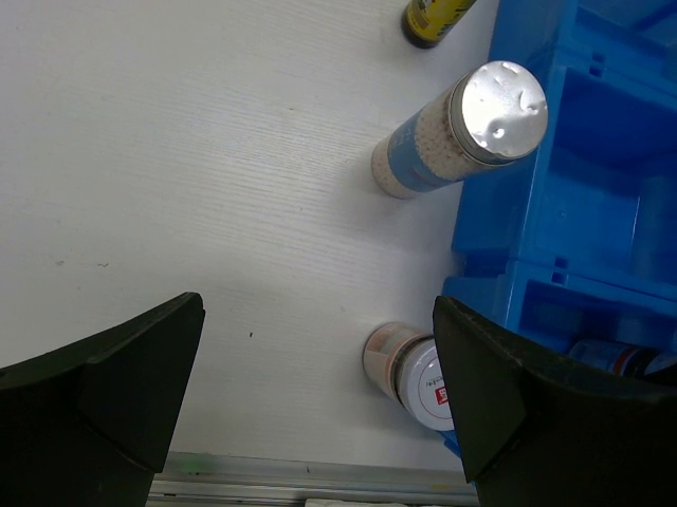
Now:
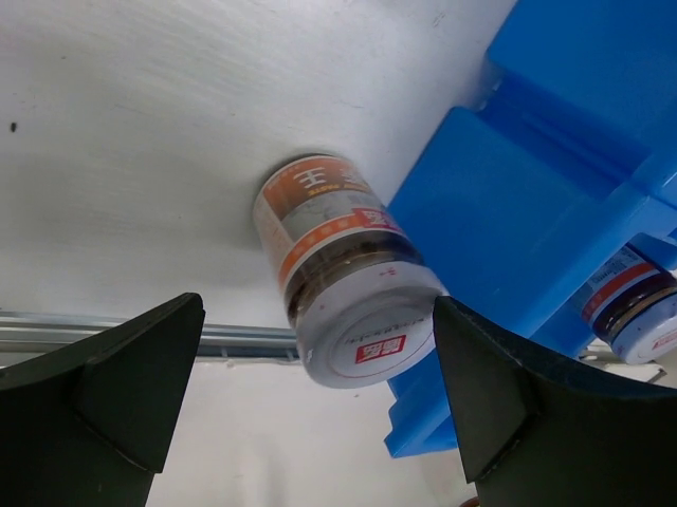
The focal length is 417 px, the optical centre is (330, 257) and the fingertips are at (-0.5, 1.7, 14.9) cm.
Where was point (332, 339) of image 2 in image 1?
[417, 383]
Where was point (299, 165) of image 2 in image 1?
[382, 328]
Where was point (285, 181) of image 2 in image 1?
[377, 337]
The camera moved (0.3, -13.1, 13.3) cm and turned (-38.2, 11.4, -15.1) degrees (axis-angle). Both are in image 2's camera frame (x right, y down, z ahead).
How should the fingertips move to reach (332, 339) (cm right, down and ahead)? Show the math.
Match in image 1: (417, 383)
Lens distortion: small
Without the rotation = (417, 383) rotated by (38.2, -11.4, 15.1) degrees = (334, 104)
Disparity in y = 104 − 339 = -235 px
Pixels from centre = 104 − 257 = -153 px
Depth = (focal length × move down − pixels from centre × move ahead) / disparity = (417 × (-13.1) − (-153) × 13.3) / (-235) = (-5462.7 − (-2034.9)) / (-235) = -3427.8 / (-235) = 14.6 cm
Right of the camera = (x − centre x) × depth / focal length = (332 − 330) × 14.6 / 417 = 0.1 cm
Down from the camera = (y − centre y) × depth / focal length = (339 − 257) × 14.6 / 417 = 2.9 cm
Offset = (right, down, depth) − fingertips = (0.1, 2.9, 14.6) − (-0.5, 1.7, 14.9) = (0.6, 1.2, -0.3) cm
Would the fingertips close on that exact spot? yes
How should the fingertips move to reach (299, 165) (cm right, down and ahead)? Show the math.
Match in image 1: (382, 328)
Lens distortion: small
Without the rotation = (382, 328) rotated by (38.2, -11.4, 15.1) degrees = (316, 34)
Disparity in y = 34 − 165 = -131 px
Pixels from centre = 34 − 257 = -223 px
Depth = (focal length × move down − pixels from centre × move ahead) / disparity = (417 × (-13.1) − (-223) × 13.3) / (-131) = (-5462.7 − (-2965.9)) / (-131) = -2496.8 / (-131) = 19.1 cm
Right of the camera = (x − centre x) × depth / focal length = (299 − 330) × 19.1 / 417 = -1.4 cm
Down from the camera = (y − centre y) × depth / focal length = (165 − 257) × 19.1 / 417 = -4.2 cm
Offset = (right, down, depth) − fingertips = (-1.4, -4.2, 19.1) − (-0.5, 1.7, 14.9) = (-0.9, -5.9, 4.2) cm
Would the fingertips close on that exact spot? no
